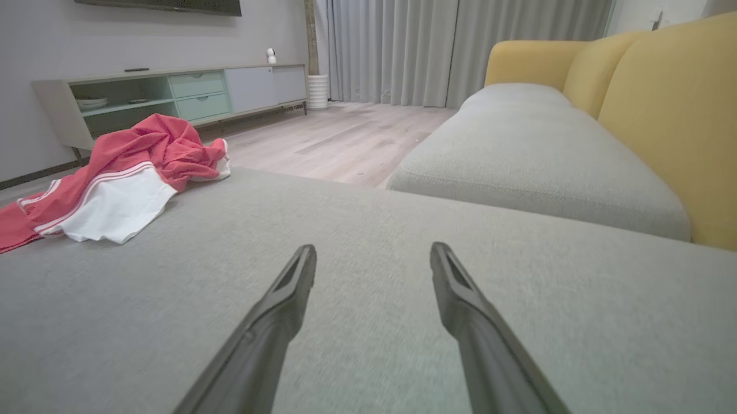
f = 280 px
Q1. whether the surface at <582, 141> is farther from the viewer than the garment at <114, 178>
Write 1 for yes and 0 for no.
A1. 1

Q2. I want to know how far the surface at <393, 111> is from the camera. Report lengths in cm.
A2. 329.1 cm.

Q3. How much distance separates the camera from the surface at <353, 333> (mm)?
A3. 195 mm.

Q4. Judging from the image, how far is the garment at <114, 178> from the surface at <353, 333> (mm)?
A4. 384 mm.

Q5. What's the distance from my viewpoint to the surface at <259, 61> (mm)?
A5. 2865 mm.

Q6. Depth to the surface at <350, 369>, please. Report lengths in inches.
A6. 6.9 in.

